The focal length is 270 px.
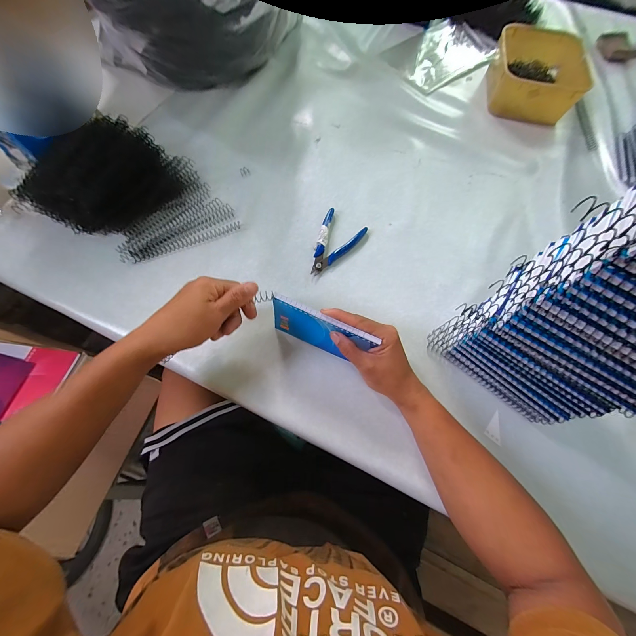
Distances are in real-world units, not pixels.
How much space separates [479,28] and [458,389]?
862 mm

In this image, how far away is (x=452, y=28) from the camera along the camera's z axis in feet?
2.127

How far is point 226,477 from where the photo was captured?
0.410 m

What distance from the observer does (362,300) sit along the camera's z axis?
1.274 feet

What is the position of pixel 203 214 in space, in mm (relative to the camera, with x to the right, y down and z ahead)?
(-184, -167, 430)

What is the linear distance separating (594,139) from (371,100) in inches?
17.20

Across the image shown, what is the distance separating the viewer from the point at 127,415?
475 mm

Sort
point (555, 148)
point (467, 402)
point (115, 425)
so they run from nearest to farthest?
point (467, 402) < point (115, 425) < point (555, 148)

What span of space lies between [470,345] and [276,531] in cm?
33.0

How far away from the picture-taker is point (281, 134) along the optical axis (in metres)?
0.514

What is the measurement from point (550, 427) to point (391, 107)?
0.617m

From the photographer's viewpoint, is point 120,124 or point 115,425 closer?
point 120,124

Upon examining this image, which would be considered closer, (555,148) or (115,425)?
(115,425)

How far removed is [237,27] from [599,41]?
839mm

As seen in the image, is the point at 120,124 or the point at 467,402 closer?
the point at 467,402

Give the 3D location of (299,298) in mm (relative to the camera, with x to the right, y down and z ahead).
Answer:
(-26, -28, 380)

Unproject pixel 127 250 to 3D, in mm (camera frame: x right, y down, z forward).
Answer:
(-284, -101, 399)

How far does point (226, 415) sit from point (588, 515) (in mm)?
495

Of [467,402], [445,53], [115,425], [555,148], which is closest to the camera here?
[467,402]

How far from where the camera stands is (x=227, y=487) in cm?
40.1

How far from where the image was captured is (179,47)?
18.36 inches

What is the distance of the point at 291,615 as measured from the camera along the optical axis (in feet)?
0.664

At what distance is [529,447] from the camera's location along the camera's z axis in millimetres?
324
